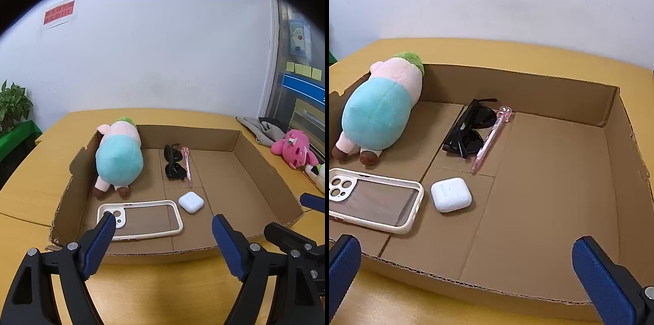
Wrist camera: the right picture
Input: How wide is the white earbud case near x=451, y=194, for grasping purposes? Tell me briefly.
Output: About 4.3 cm, judging by the image.
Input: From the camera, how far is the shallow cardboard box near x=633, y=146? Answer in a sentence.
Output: I'd estimate 25.4 cm.
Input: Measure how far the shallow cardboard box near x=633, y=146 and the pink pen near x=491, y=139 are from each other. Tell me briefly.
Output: approx 19.9 cm
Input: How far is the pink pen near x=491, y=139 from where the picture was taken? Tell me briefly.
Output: Depth: 37.3 cm.
